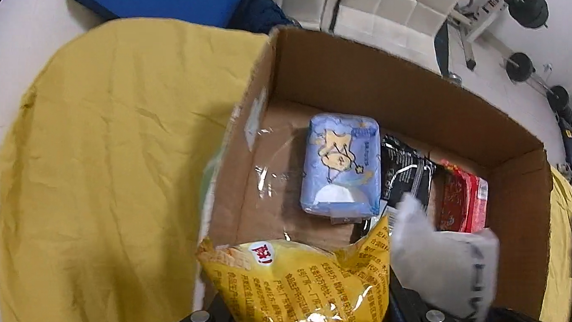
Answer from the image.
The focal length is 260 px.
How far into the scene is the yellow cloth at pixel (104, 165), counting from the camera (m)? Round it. 0.21 m
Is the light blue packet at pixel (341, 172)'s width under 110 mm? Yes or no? yes
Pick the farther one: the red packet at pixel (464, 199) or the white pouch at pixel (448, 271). the red packet
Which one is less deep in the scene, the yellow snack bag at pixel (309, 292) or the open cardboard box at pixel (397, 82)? the yellow snack bag
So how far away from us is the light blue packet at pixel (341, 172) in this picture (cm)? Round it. 23 cm
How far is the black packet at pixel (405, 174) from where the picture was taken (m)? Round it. 0.26 m
